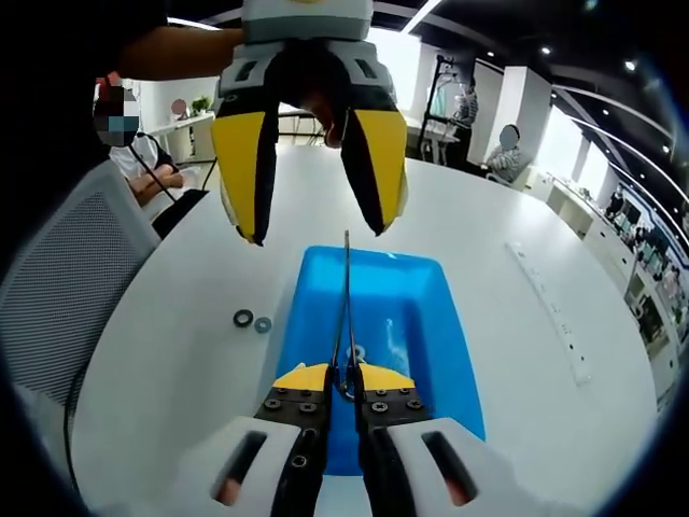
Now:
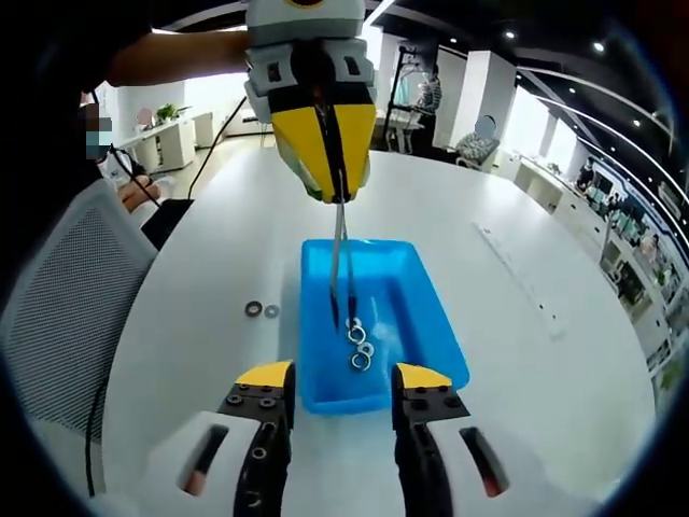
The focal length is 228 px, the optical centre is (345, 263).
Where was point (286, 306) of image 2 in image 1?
[279, 320]
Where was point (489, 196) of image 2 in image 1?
[523, 217]
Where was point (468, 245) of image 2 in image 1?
[500, 268]
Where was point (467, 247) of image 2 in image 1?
[499, 270]
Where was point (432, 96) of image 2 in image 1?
[468, 109]
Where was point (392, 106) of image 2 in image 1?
[428, 116]
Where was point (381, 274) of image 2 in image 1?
[398, 294]
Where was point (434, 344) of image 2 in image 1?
[448, 390]
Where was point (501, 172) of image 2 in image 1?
[533, 194]
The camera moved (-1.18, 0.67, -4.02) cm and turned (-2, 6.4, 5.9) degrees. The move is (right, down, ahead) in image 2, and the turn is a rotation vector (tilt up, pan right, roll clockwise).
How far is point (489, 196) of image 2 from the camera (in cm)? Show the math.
Match in image 1: (523, 217)
Lens distortion: too large to triangulate
Estimated depth ≈ 58.6 cm
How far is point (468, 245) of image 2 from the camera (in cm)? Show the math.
Match in image 1: (500, 268)
Lens distortion: too large to triangulate
Estimated depth ≈ 36.1 cm
